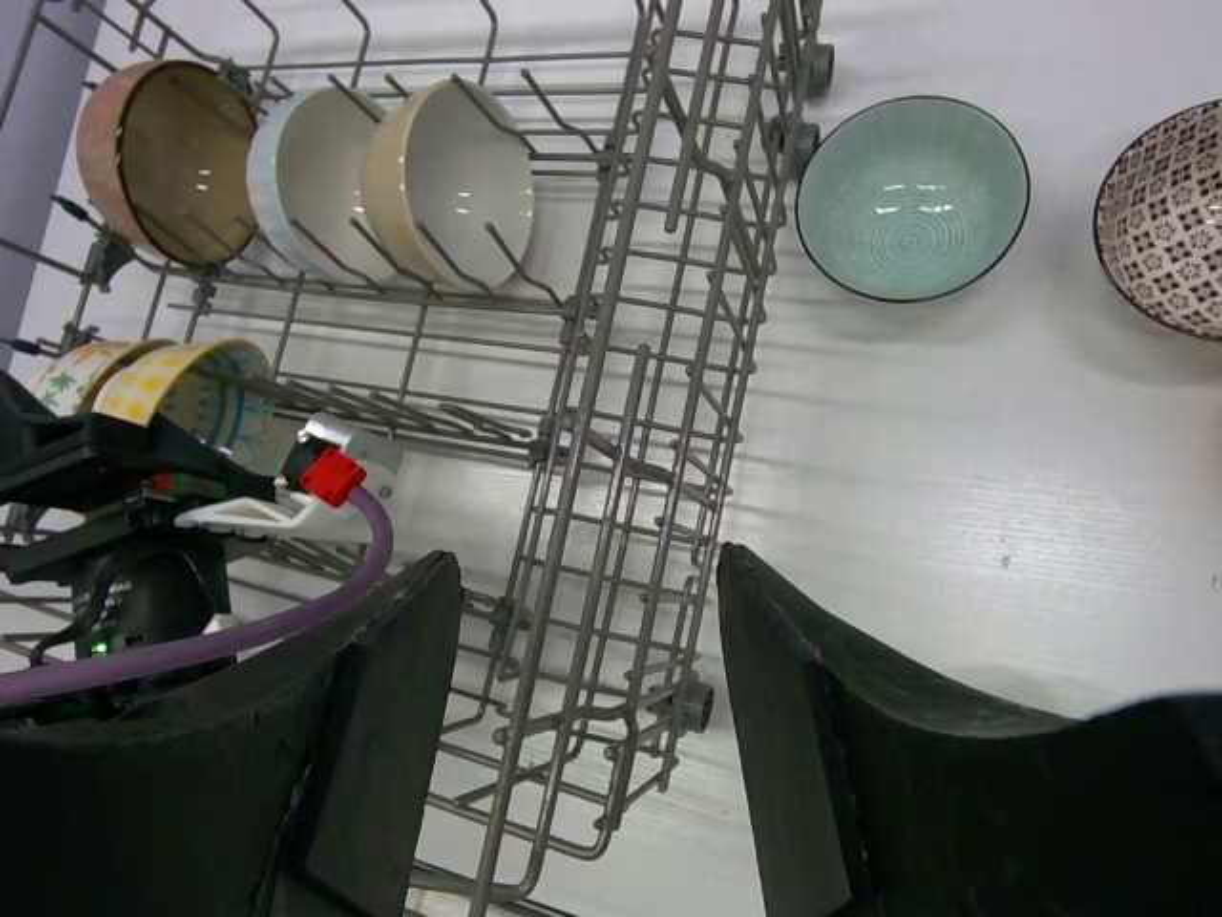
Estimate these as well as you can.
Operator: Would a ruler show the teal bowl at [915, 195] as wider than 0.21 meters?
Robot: no
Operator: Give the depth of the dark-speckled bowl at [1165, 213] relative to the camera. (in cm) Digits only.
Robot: 37.7
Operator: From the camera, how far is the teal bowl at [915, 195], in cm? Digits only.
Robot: 41.4
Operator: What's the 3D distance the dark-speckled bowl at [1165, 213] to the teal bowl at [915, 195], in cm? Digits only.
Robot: 12.0
